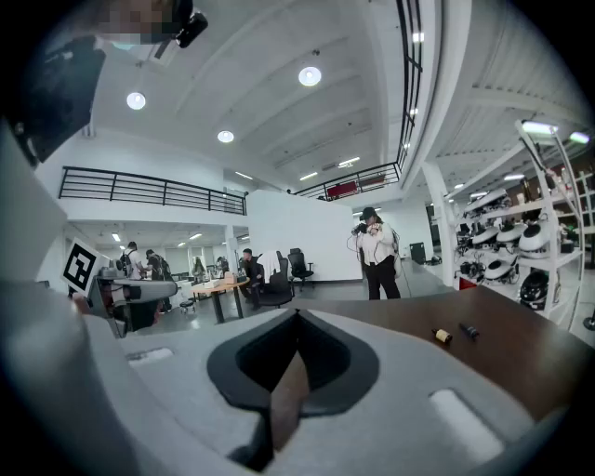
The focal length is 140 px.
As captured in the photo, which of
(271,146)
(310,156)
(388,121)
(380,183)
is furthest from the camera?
(310,156)

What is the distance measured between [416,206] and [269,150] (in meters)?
6.632

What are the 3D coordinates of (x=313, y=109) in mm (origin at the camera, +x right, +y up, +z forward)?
(526, 4594, 3879)

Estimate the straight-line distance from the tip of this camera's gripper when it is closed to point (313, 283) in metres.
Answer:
4.149

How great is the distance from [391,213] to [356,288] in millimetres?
3571

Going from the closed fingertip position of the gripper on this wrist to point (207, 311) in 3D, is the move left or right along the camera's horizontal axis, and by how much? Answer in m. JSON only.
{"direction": "left", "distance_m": 2.099}

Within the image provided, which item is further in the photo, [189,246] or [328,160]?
[328,160]

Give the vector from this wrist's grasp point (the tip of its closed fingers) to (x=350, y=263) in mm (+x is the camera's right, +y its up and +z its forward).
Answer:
(1377, -586, 3426)

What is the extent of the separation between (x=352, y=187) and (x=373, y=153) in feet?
11.731

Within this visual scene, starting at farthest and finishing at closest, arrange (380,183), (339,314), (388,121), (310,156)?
(310,156) > (380,183) > (388,121) > (339,314)

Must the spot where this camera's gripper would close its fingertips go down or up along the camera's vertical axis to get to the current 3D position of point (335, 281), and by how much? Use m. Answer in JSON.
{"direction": "down", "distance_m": 1.104}

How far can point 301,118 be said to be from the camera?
168.50 inches

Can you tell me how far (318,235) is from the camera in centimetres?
392.0

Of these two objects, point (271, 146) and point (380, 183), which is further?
point (271, 146)

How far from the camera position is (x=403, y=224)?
15.088 feet

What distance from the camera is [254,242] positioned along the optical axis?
497.4cm

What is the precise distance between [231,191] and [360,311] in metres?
7.238

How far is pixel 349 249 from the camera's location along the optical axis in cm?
355.2

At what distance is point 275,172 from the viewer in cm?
723.9

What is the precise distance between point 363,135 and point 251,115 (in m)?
4.716

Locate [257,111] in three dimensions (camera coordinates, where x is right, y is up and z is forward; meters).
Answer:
(-1.416, 4.351, 3.661)

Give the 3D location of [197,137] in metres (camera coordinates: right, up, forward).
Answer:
(-3.587, 3.626, 3.660)

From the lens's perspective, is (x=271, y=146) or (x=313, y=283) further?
(x=271, y=146)

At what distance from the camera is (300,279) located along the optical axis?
4089mm

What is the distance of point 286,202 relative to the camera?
14.315ft

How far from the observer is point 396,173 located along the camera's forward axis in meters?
4.072

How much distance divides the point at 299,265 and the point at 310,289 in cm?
77.0
